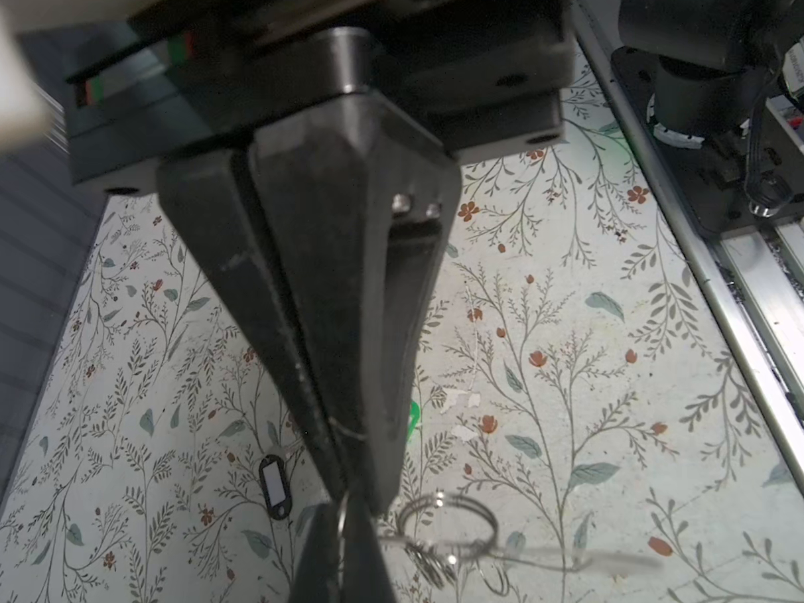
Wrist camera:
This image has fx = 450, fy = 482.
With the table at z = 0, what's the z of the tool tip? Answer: I'd estimate 9.5 inches.
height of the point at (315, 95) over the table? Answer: It's 11.8 inches up.
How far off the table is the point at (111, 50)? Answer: It's 12.3 inches up.
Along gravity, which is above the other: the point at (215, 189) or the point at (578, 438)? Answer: It's the point at (215, 189).
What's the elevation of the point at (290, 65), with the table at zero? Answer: It's 11.9 inches up.
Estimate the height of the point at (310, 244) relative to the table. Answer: It's 11.2 inches up.
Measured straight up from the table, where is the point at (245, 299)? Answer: It's 11.0 inches up.
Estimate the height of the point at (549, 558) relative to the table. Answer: Its height is 0.0 inches.
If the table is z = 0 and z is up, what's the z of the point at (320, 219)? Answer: It's 11.3 inches up.
